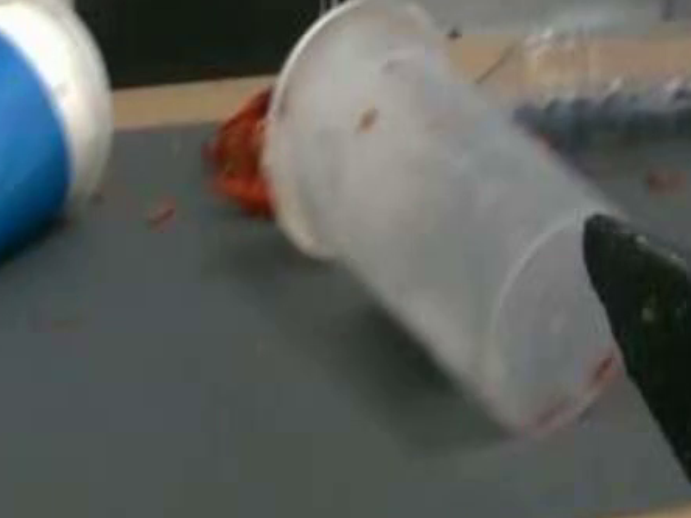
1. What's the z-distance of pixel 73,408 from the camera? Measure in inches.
I'd say 10 in.
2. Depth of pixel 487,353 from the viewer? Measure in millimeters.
About 231 mm.
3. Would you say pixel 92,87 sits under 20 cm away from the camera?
No.
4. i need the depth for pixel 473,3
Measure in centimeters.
The camera is 301 cm from pixel 473,3.
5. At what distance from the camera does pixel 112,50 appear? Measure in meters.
The depth is 0.64 m.
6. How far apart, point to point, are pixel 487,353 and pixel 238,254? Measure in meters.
Close to 0.15 m.
